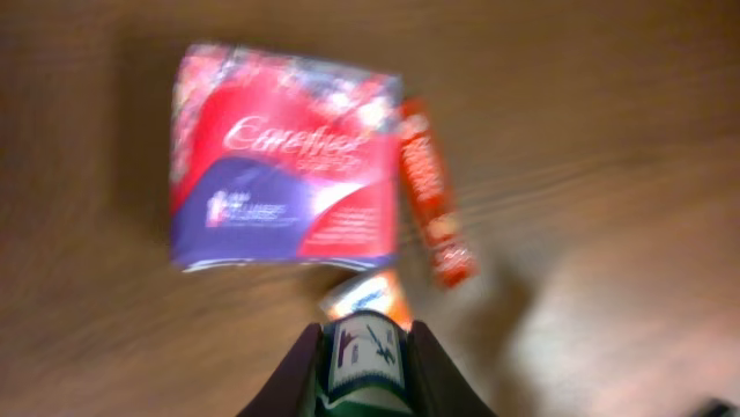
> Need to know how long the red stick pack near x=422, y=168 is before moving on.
15.2 cm.
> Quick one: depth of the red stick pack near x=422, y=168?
30.6 cm.
